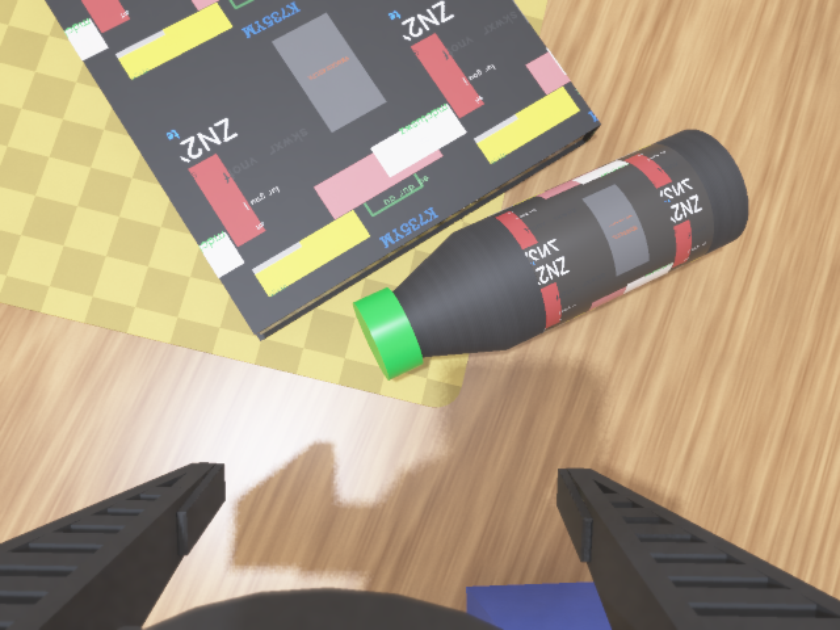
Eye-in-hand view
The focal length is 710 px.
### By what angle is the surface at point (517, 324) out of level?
roughly 50 deg

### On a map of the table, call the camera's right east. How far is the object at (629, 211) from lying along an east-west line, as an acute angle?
roughly 26 deg

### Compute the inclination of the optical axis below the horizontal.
roughly 78 deg

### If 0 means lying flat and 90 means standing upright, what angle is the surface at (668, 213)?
roughly 14 deg

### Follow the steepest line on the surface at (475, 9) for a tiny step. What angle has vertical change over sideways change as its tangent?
roughly 0 deg

